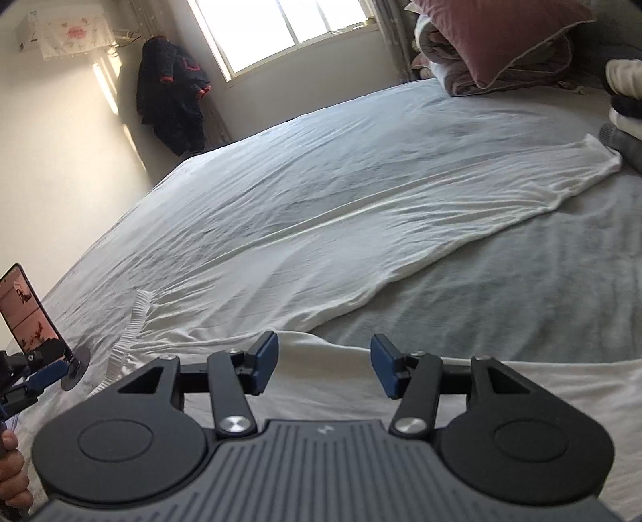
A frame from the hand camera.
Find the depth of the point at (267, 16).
I'd estimate 188.5 cm.
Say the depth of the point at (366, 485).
Roughly 4.0 cm.
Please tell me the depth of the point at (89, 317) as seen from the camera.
It's roughly 44.3 cm from the lens.
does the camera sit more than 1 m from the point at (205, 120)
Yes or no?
yes
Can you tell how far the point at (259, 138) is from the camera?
Somewhere near 129.5 cm.
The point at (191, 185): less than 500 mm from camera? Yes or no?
no
